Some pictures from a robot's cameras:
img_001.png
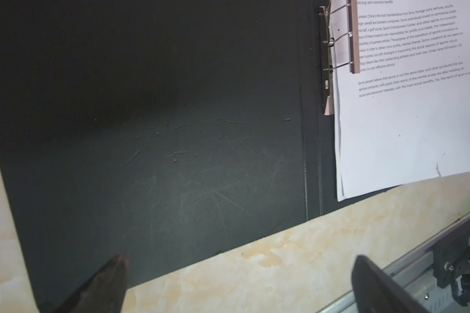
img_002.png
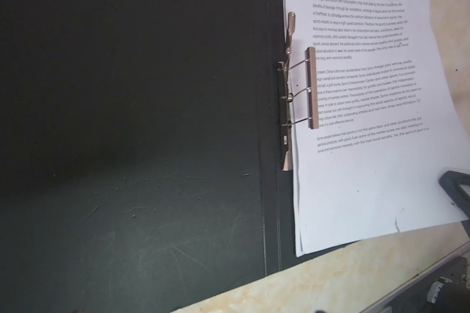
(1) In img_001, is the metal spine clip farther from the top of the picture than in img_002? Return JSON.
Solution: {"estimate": "no"}
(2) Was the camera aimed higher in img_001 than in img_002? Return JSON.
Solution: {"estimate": "no"}
